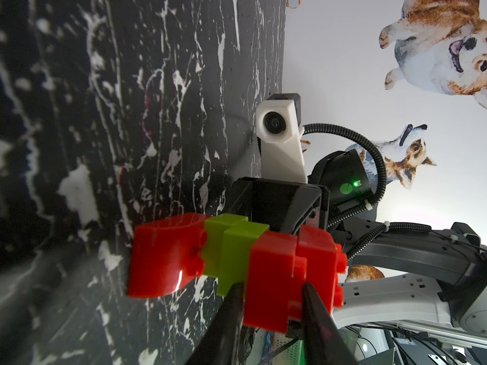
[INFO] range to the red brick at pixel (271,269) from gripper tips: 17 mm
